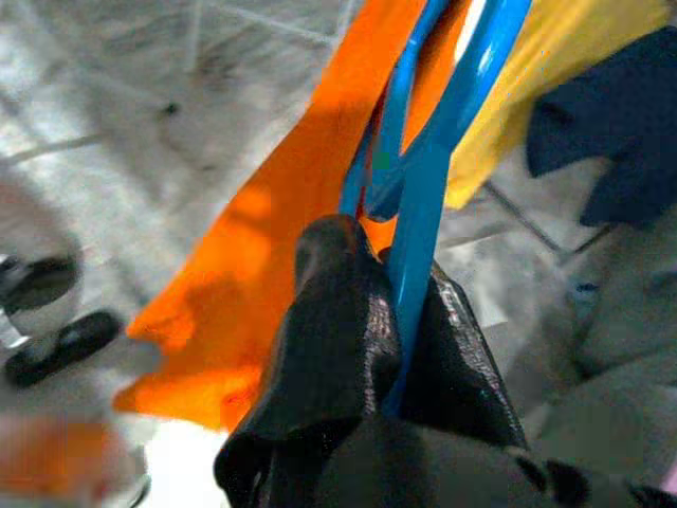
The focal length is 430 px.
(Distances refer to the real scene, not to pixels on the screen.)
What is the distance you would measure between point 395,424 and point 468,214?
47.02 inches

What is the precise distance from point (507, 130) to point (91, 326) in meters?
0.895

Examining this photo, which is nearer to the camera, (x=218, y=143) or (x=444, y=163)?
(x=444, y=163)

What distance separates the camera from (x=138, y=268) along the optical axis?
868 mm

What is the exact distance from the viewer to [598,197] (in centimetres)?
89.0

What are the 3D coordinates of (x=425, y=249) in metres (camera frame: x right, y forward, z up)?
(0.014, 0.070, 0.000)

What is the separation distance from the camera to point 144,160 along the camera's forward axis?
98.6 centimetres

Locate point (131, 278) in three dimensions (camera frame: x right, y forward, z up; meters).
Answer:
(-0.418, 0.855, -0.060)

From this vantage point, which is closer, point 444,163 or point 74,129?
point 444,163

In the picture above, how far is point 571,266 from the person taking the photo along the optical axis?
121.2 cm

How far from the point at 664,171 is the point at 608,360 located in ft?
1.340

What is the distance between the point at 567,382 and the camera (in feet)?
3.291

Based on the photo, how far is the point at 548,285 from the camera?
1145mm

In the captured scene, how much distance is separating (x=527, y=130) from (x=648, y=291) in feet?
1.652

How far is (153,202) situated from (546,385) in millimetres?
986

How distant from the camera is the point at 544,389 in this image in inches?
38.42

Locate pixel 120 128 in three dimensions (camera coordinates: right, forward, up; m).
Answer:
(-0.524, 1.012, 0.288)

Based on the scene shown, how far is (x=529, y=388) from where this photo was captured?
966 millimetres

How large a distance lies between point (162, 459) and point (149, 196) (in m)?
0.541

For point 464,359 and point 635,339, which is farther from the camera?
point 635,339

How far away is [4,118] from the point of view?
950mm
